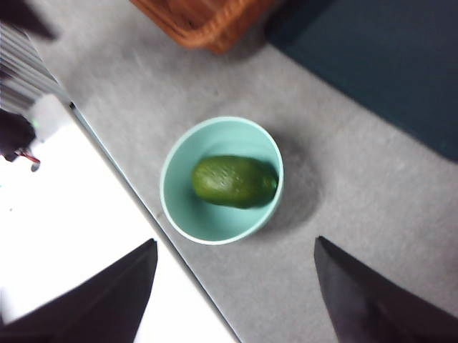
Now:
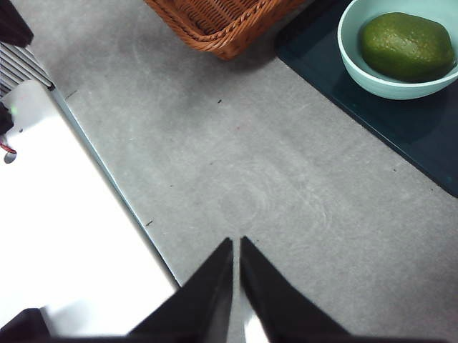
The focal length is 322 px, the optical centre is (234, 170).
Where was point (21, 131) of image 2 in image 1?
[42, 142]
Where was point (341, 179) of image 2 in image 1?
[336, 156]
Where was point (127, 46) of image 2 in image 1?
[129, 52]
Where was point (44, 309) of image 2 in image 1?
hidden
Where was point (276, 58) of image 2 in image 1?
[267, 46]
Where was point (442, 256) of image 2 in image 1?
[440, 222]
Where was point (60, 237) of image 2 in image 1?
[82, 234]
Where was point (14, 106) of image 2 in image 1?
[36, 120]
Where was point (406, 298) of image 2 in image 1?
[405, 266]
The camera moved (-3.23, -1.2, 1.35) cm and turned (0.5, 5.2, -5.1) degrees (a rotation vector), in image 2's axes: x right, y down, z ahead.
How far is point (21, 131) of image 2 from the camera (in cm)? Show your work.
Match in image 1: (42, 142)
Lens distortion: small
Corrected for the turn = (42, 142) rotated by (-0.5, -5.2, 5.1) degrees = (4, 124)
Parallax in x = 4 - 21 = -17 px
Pixels from centre = 4 - 234 = -230 px
Depth = (focal length · move right - pixels from centre · move ahead) / parallax = (322 · (-3.23) - (-230) · 1.35) / (-17) = (-1040.06 - (-310.5)) / (-17) = -729.56 / (-17) = 42.9 cm
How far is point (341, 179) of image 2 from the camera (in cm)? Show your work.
Match in image 1: (336, 156)
Lens distortion: small
Corrected for the turn = (336, 156) rotated by (-0.5, -5.2, 5.1) degrees = (305, 167)
Parallax in x = 305 - 341 = -36 px
Pixels from centre = 305 - 234 = 71 px
Depth = (focal length · move right - pixels from centre · move ahead) / parallax = (322 · (-3.23) - 71 · 1.35) / (-36) = (-1040.06 - 95.85) / (-36) = -1135.91 / (-36) = 31.6 cm
